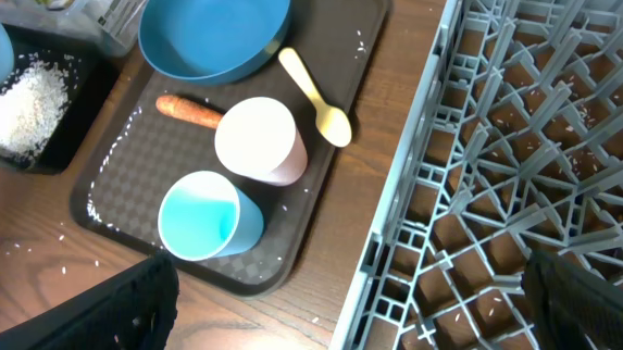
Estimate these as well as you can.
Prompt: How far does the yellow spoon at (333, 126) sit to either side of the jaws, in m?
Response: Maybe 0.013 metres left.

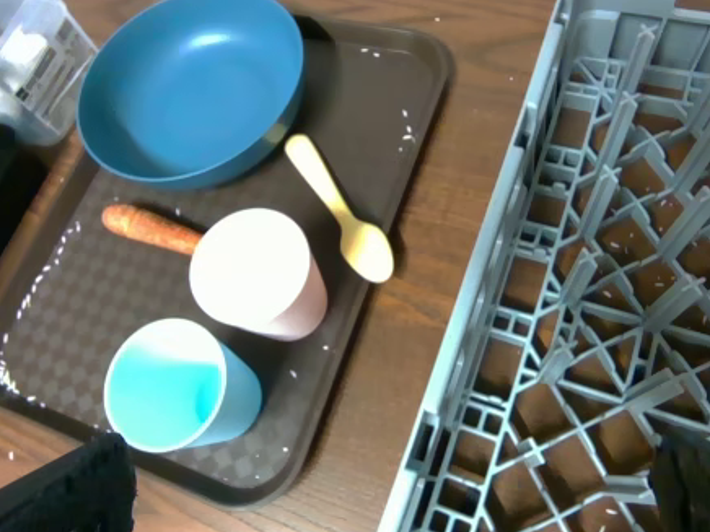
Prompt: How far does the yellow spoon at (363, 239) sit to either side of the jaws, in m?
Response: Maybe 0.016 metres left.

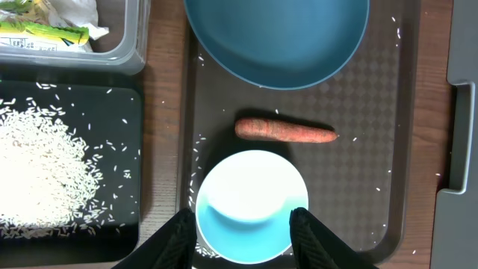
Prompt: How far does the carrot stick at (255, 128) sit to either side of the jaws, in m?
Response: Maybe 0.016 metres right.

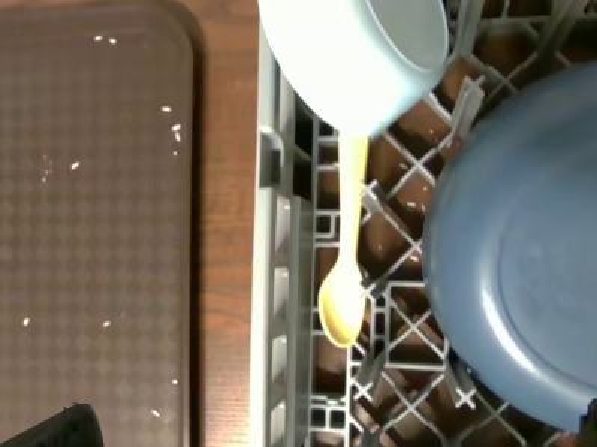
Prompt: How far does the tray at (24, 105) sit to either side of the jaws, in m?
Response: Maybe 0.249 metres left.

